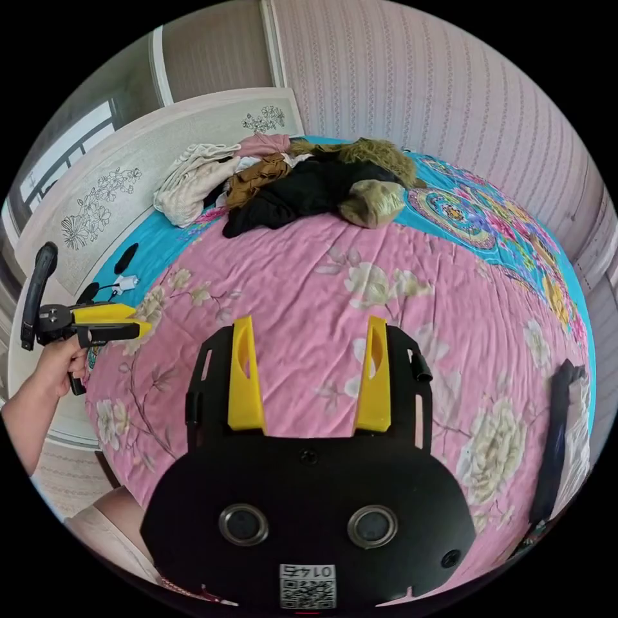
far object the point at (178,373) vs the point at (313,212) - The point at (313,212)
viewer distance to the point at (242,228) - 44 centimeters
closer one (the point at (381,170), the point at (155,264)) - The point at (381,170)
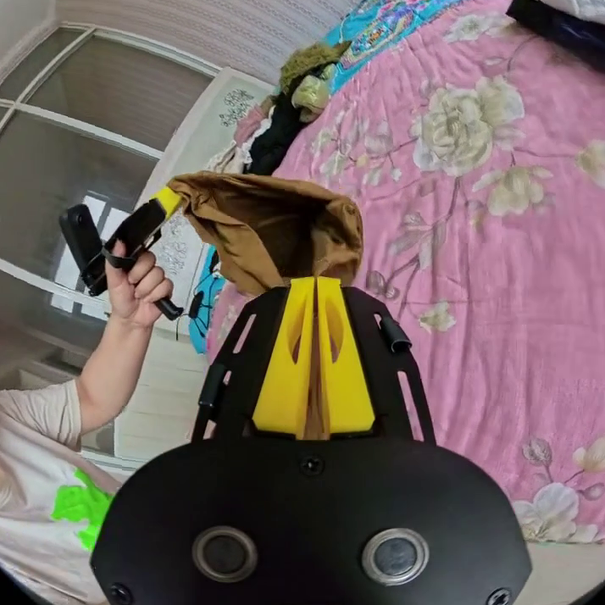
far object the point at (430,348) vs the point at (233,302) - The point at (233,302)
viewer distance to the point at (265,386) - 7 centimeters
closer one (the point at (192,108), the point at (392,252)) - The point at (392,252)
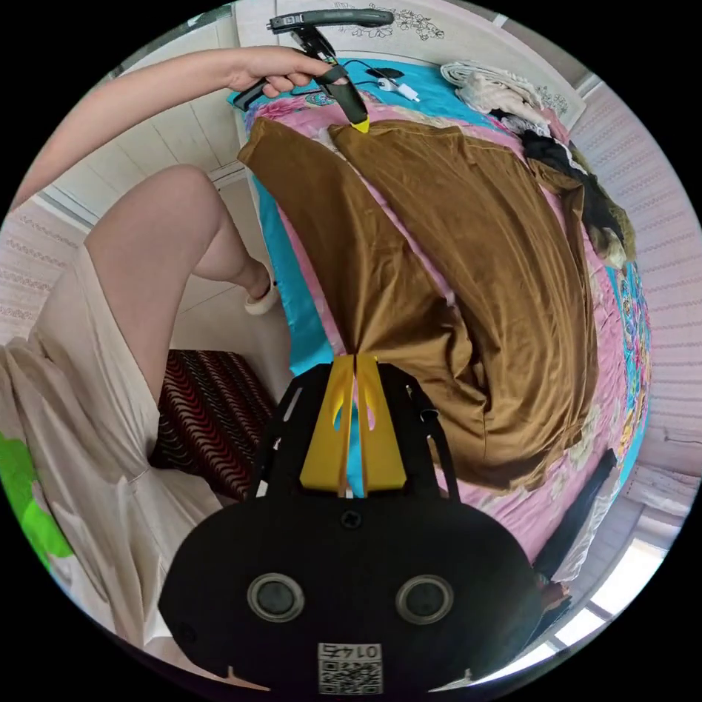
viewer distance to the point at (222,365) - 58 centimeters
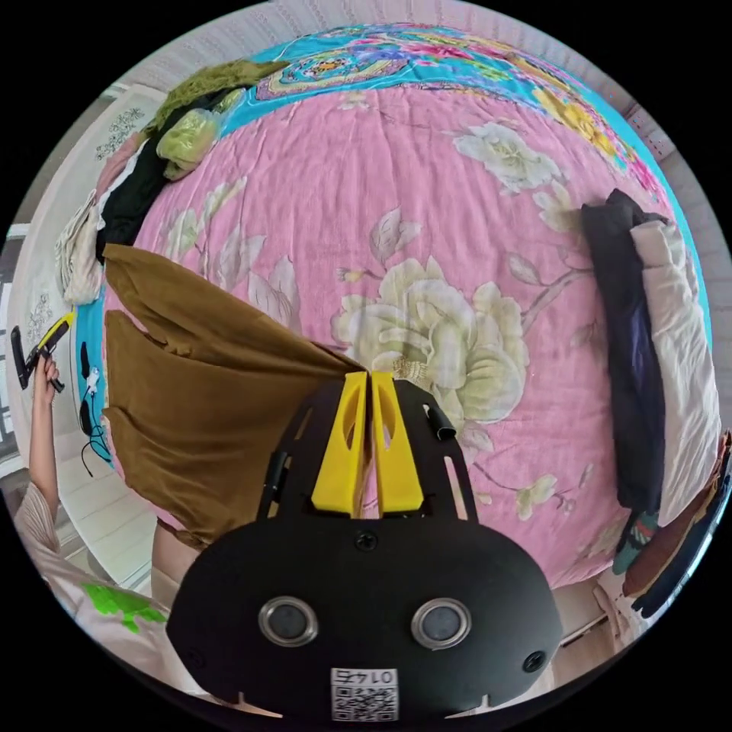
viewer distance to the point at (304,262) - 21 centimeters
